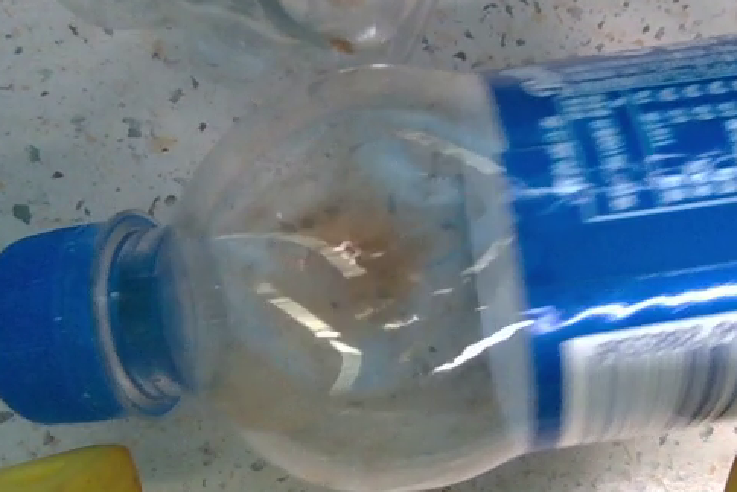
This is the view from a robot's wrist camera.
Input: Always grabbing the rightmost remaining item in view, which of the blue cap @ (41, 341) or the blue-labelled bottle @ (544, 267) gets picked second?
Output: the blue cap
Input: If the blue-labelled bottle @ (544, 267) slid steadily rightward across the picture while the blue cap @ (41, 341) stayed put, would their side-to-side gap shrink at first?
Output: no
